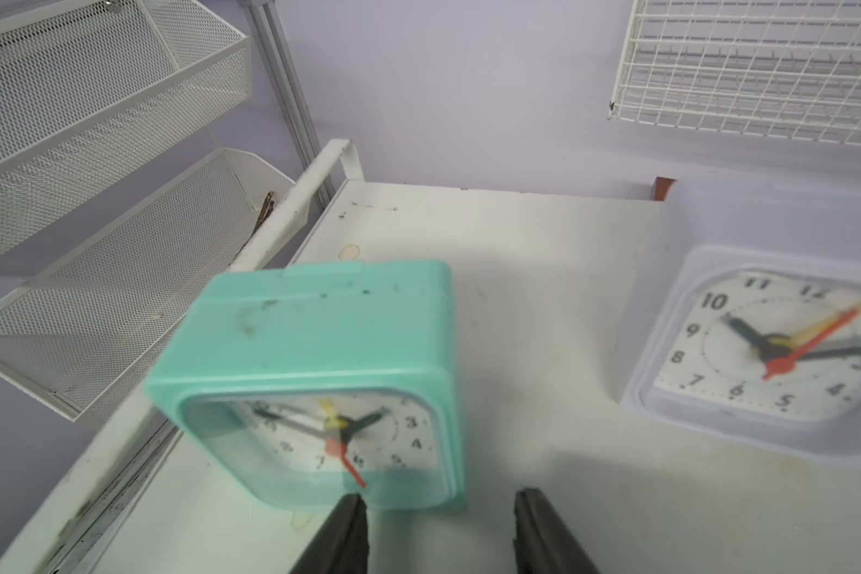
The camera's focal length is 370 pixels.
12 cm wide hole, the mint green clock at pixel (304, 371) pass or not Answer: yes
Give me the depth of the mint green clock at pixel (304, 371). Answer: around 6.5 cm
